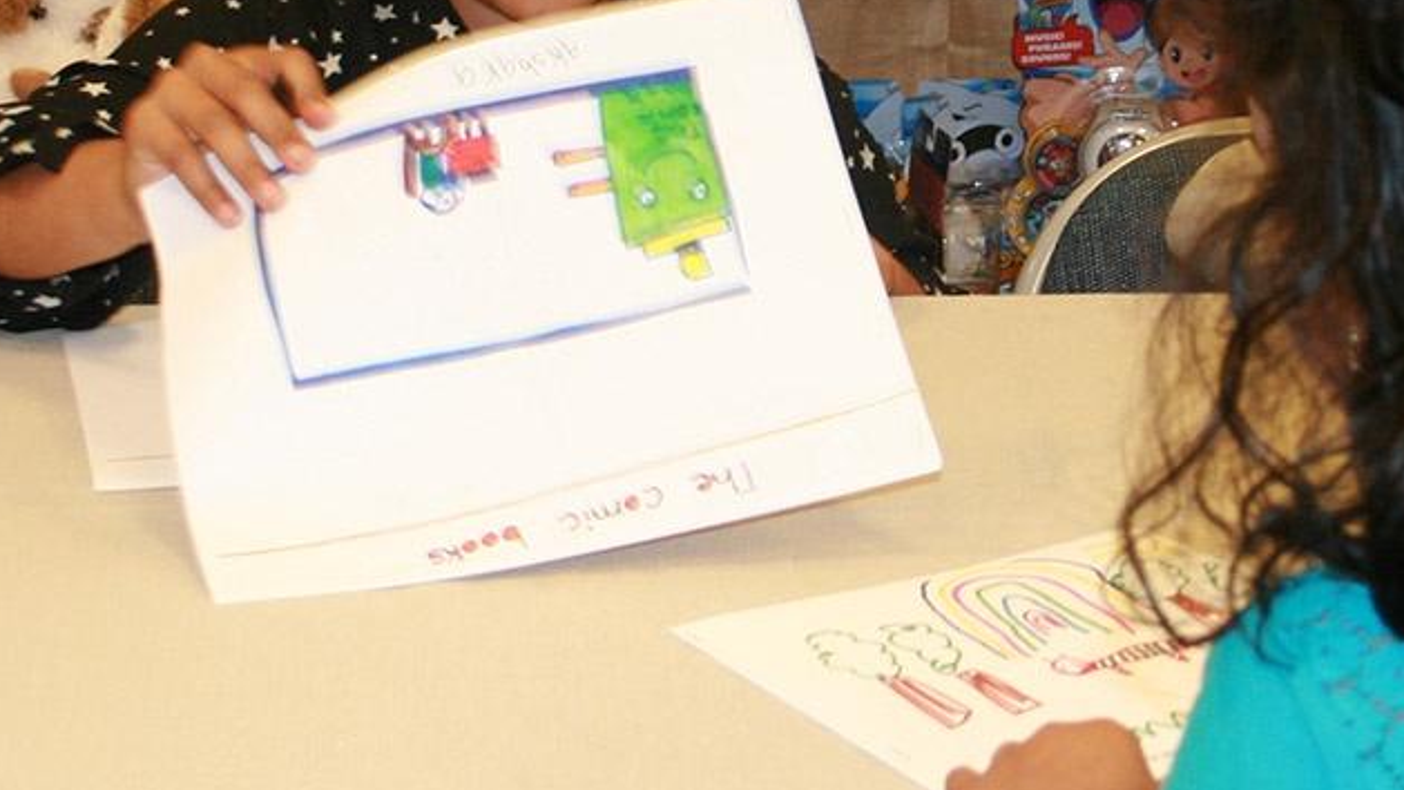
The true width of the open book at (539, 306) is 0.31 m.
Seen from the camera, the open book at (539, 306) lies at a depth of 2.01 m.
